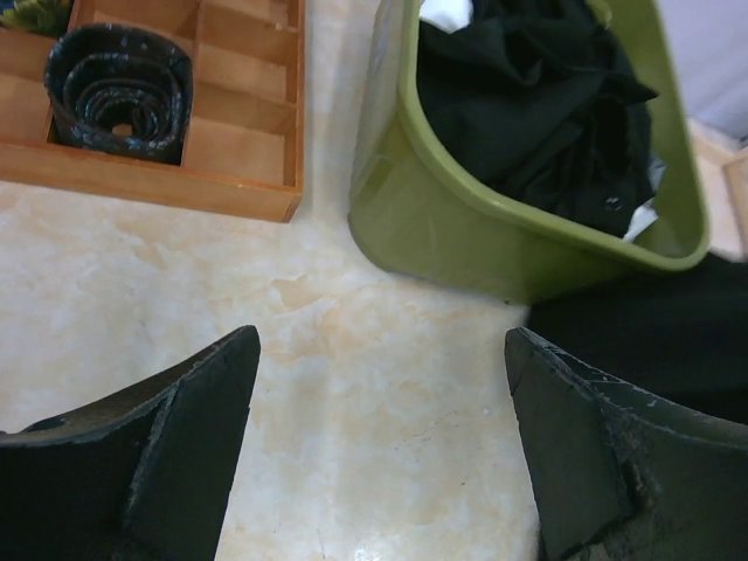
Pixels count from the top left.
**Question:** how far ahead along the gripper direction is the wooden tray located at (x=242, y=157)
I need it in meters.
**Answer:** 0.256 m.

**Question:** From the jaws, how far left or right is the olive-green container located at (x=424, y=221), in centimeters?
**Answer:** 2.9 cm right.

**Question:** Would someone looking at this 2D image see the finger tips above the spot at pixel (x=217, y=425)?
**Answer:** Yes.

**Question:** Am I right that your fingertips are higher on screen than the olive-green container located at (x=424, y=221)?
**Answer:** No.

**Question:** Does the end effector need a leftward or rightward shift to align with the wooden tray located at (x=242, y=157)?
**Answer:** Left.

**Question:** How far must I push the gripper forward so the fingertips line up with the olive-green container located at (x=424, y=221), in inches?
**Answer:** 6.2 in.

